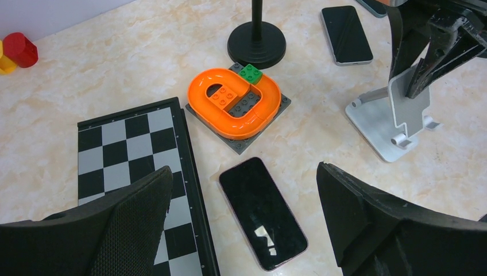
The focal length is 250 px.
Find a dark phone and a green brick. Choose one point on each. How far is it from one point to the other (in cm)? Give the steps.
Dark phone: at (274, 235), depth ~ 33.2 cm
Green brick: at (251, 73), depth ~ 41.9 cm
Offset in the image plane ~ 24.2 cm
Depth offset = 41.9 - 33.2 = 8.7 cm
Distance = sqrt(offset in the image plane**2 + depth offset**2) = sqrt(24.2**2 + 8.7**2) = 25.7 cm
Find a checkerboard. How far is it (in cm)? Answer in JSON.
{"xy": [134, 141], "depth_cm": 36.3}
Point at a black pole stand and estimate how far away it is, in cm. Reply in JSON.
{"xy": [256, 45], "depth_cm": 46.0}
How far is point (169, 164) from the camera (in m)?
0.346
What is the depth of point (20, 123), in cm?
42.7
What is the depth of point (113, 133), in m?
0.369
